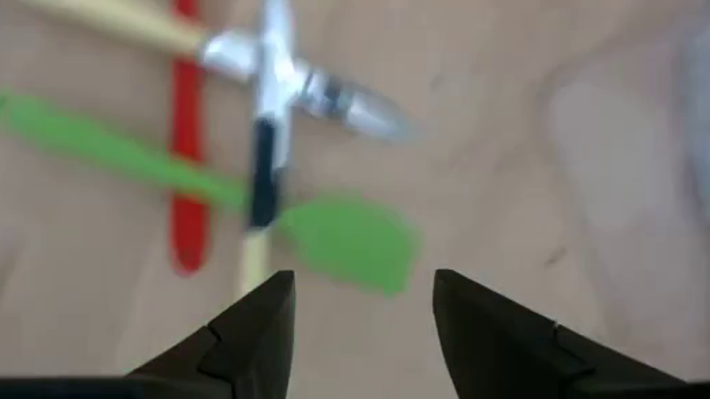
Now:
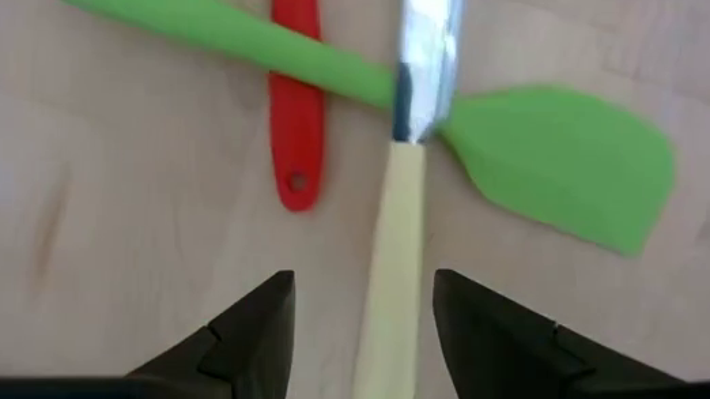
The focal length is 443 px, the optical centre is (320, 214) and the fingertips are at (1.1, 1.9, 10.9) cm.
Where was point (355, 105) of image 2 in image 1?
[225, 208]
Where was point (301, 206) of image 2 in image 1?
[188, 273]
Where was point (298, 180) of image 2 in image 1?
[187, 256]
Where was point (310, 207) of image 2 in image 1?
[194, 274]
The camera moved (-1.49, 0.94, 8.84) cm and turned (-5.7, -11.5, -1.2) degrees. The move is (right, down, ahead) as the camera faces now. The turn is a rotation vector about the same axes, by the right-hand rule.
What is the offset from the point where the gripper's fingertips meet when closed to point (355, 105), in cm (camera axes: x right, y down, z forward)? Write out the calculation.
Same point in image 1: (225, 208)
Lens distortion: small
Corrected for the turn = (225, 208) rotated by (5.7, 11.5, 1.2) degrees = (316, 163)
Shift in y = 163 - 105 = 58 px
Pixels from centre = 163 - 214 = -51 px
Depth = (focal length · move down - pixels from centre · move ahead) / shift = (443 · 0.94 - (-51) · 8.84) / 58 = (416.42 - (-450.84)) / 58 = 867.26 / 58 = 15.0 cm
Right of the camera = (x - centre x) · depth / focal length = (355 - 320) · 15.0 / 443 = 1.2 cm
Down from the camera = (y - centre y) · depth / focal length = (105 - 214) · 15.0 / 443 = -3.7 cm
From the fingertips = (right, down, depth) - fingertips = (1.2, -3.7, 15.0) - (1.1, 1.9, 10.9) = (0.1, -5.6, 4.1) cm
Would closing now pinch that exact spot? no
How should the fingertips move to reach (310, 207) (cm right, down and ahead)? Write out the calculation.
Same point in image 1: (194, 274)
Lens distortion: small
Corrected for the turn = (194, 274) rotated by (5.7, 11.5, 1.2) degrees = (286, 226)
Shift in x = 286 - 310 = -24 px
Pixels from centre = 286 - 320 = -34 px
Depth = (focal length · move right - pixels from centre · move ahead) / shift = (443 · (-1.49) - (-34) · 8.84) / (-24) = (-660.07 - (-300.56)) / (-24) = -359.51 / (-24) = 15.0 cm
Right of the camera = (x - centre x) · depth / focal length = (310 - 320) · 15.0 / 443 = -0.3 cm
Down from the camera = (y - centre y) · depth / focal length = (207 - 214) · 15.0 / 443 = -0.2 cm
From the fingertips = (right, down, depth) - fingertips = (-0.3, -0.2, 15.0) - (1.1, 1.9, 10.9) = (-1.4, -2.1, 4.1) cm
Would closing now pinch that exact spot? no
